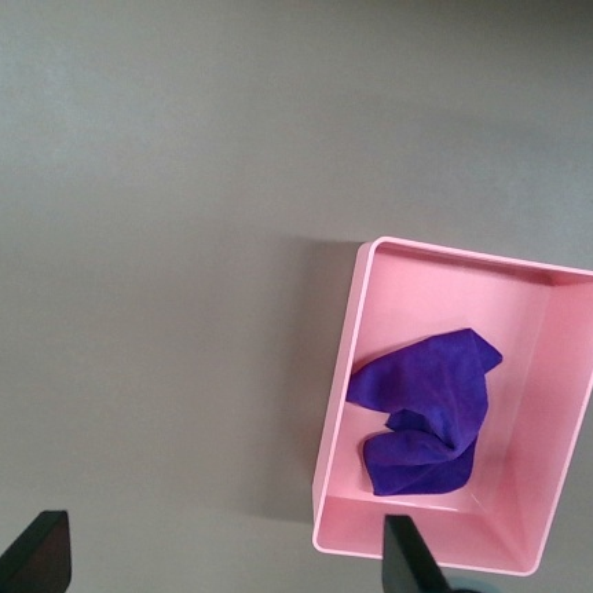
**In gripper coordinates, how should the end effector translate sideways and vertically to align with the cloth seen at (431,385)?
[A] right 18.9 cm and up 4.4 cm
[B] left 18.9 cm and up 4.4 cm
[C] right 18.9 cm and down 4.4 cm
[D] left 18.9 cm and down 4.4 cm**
[C]

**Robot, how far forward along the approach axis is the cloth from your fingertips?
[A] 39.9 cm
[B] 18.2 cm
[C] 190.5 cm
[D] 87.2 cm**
[A]

